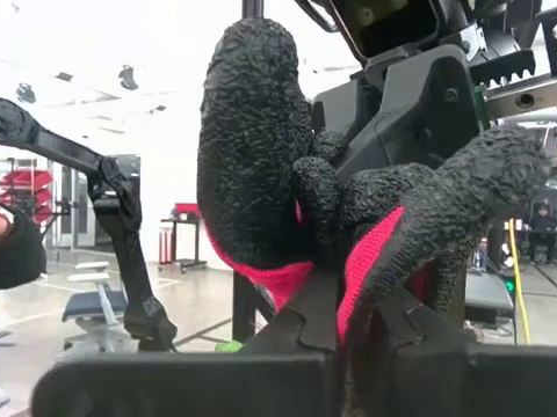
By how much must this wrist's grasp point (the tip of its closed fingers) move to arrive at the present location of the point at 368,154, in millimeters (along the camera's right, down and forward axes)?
(14, -38, 25)

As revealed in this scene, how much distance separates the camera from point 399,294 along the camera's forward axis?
7.8 cm

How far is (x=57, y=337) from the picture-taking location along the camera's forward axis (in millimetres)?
3193

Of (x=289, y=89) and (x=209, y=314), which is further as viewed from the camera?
(x=209, y=314)

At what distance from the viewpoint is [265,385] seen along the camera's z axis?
0.034m

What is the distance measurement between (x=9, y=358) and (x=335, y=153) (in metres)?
3.505

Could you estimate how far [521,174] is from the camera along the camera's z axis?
2.54 inches

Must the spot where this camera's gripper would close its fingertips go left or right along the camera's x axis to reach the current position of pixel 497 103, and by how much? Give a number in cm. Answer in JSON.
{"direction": "right", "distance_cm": 6.9}

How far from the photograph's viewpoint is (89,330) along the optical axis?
2.865 m

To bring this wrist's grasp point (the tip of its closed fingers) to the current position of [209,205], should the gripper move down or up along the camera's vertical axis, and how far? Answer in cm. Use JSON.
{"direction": "up", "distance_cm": 2.0}

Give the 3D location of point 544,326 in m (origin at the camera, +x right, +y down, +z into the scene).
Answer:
(2.652, 1.173, 3.522)

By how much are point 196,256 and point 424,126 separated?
6108 millimetres

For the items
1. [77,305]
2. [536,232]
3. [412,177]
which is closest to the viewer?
[412,177]

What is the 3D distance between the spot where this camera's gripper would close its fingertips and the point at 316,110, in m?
0.105

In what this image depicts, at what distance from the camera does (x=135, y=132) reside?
555.2 cm

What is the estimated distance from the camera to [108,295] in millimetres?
2995

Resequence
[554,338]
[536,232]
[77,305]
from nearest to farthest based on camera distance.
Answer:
1. [77,305]
2. [554,338]
3. [536,232]

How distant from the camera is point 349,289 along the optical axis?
7.8 cm

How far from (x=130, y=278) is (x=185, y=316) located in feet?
10.876

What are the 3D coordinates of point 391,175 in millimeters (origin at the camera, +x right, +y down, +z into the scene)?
(28, -8, 93)

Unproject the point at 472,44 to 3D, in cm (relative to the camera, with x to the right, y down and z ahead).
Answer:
(8.9, -7.5, 16.5)

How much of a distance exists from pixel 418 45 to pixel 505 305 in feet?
3.270

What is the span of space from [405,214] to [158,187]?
593.3cm

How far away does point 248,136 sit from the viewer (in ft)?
0.297

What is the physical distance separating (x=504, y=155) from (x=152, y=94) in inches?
217.76

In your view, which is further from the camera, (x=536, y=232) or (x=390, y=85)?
(x=536, y=232)

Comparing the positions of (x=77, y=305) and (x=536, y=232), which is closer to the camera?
(x=77, y=305)
